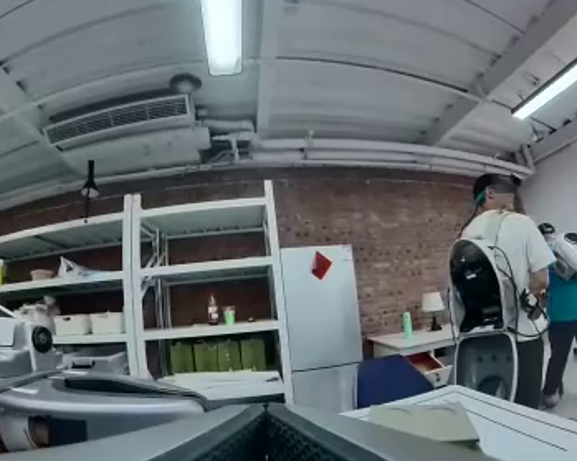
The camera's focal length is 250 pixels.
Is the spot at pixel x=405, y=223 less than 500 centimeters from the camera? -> yes
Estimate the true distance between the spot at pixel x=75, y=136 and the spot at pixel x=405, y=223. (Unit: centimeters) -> approx. 331.3 centimeters
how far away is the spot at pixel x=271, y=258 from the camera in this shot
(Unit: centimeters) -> approx. 165.7 centimeters
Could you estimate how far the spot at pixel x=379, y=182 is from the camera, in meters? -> approx. 2.832 meters
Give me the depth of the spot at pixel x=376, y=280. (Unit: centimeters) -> approx. 248.9 centimeters
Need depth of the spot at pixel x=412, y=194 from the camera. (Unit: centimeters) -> approx. 286.9 centimeters
